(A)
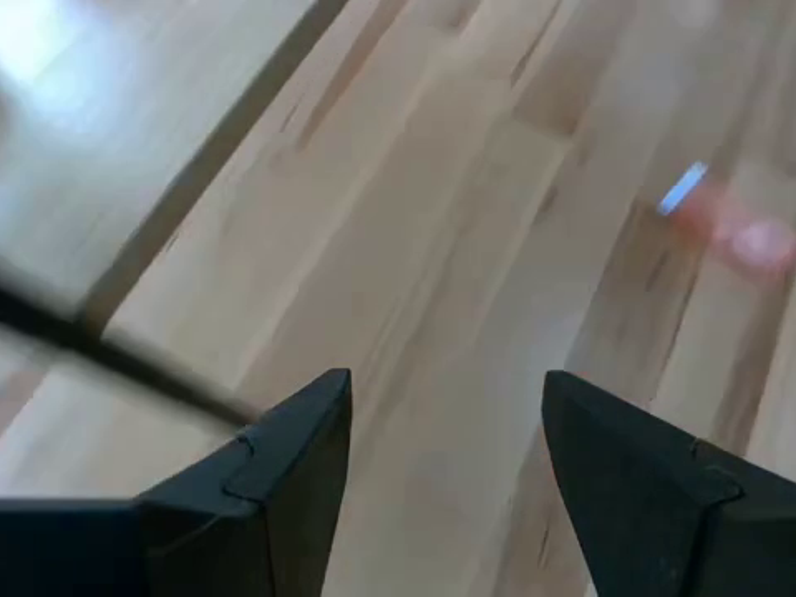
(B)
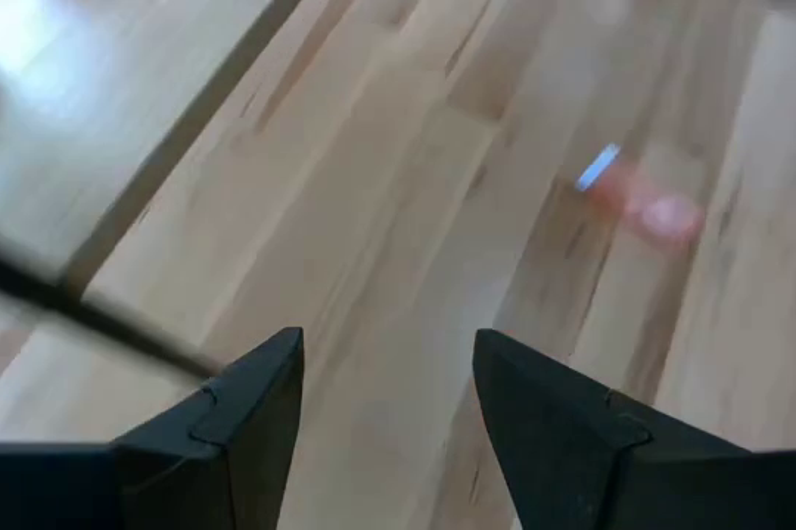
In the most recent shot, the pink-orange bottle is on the right.
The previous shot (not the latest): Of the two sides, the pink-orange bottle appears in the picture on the right.
